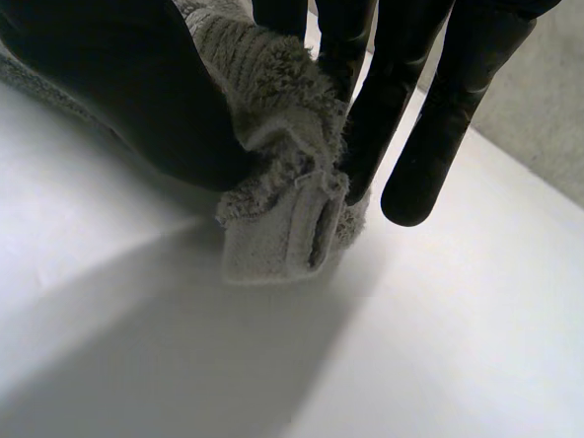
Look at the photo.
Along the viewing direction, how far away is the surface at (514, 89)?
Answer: 58.6 cm or so.
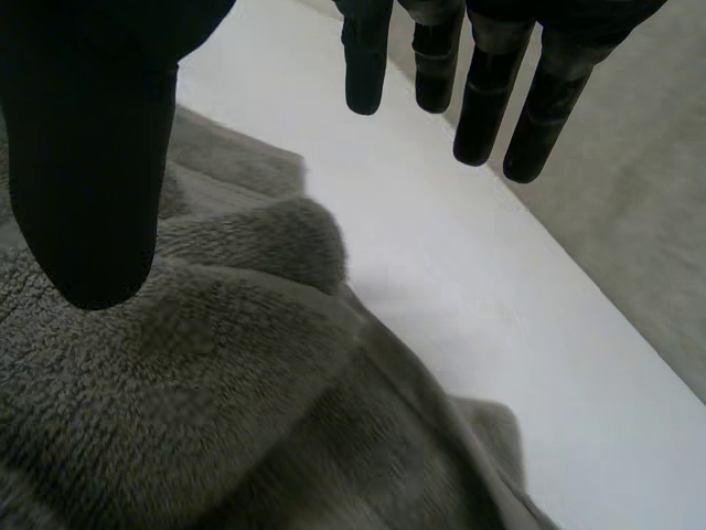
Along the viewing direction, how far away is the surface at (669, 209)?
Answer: 48.8 cm or so.
